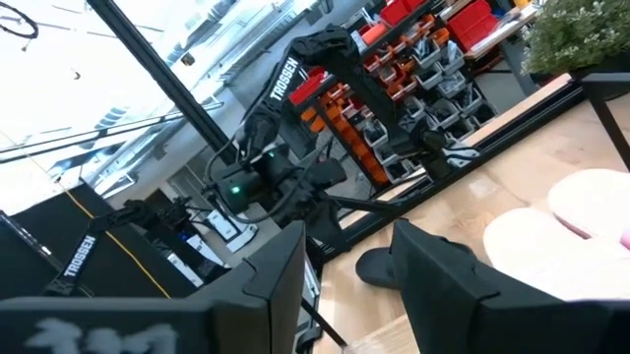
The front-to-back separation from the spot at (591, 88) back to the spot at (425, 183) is 44 cm.
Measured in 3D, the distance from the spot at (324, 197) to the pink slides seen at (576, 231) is 31 cm.
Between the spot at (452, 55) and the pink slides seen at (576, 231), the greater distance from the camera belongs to the spot at (452, 55).
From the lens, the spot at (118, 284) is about 211 cm away.
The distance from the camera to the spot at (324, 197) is 50 cm.
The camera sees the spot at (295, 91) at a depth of 266 cm.
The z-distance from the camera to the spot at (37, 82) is 322 cm.
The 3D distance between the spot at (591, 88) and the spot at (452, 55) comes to 197 cm.
